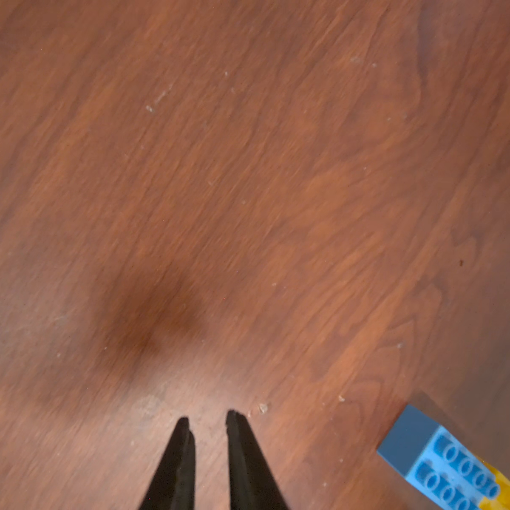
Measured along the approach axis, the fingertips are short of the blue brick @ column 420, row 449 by 26 mm.
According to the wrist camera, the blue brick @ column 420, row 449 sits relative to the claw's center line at 58 mm down.
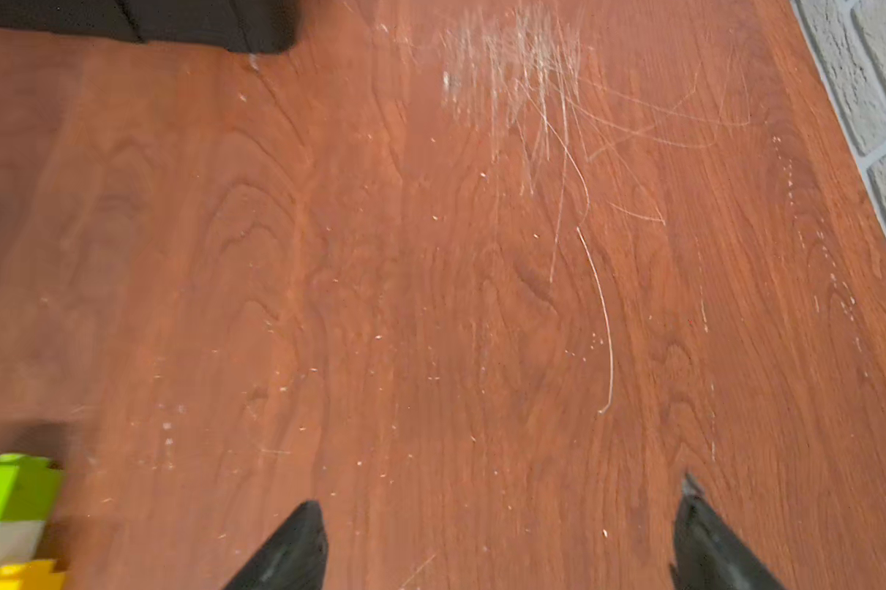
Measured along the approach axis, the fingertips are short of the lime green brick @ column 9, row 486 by 73 mm.
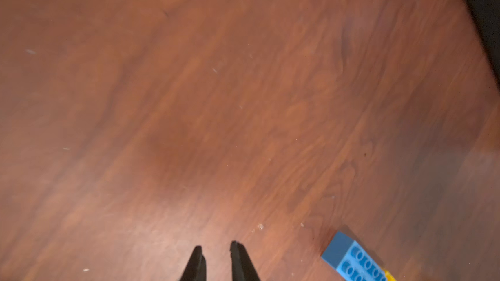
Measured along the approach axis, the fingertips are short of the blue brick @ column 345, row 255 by 51 mm.
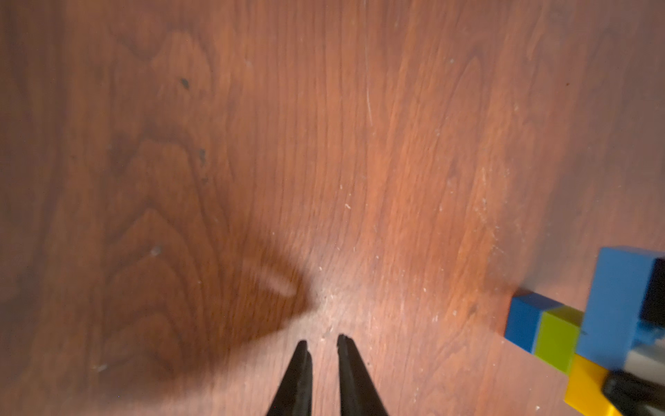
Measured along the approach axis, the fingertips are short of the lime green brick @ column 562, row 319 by 40 mm.
